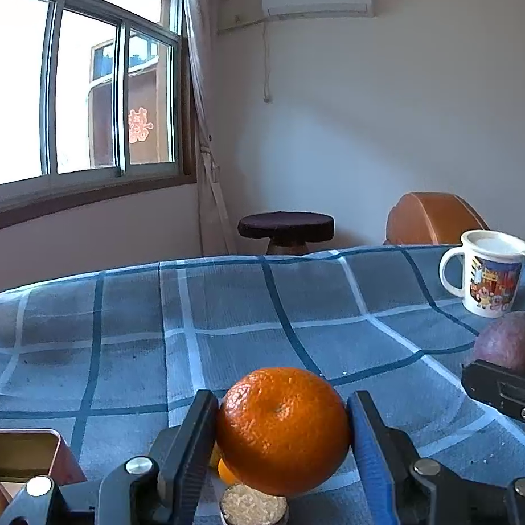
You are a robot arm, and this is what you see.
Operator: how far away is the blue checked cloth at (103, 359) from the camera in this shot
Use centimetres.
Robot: It's about 31.3 cm away.
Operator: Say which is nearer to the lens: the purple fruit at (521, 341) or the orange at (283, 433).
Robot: The orange is closer to the camera.
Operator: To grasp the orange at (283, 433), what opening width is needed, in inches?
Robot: About 1.7 in.
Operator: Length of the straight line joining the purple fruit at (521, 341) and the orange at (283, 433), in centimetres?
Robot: It's about 10.7 cm.
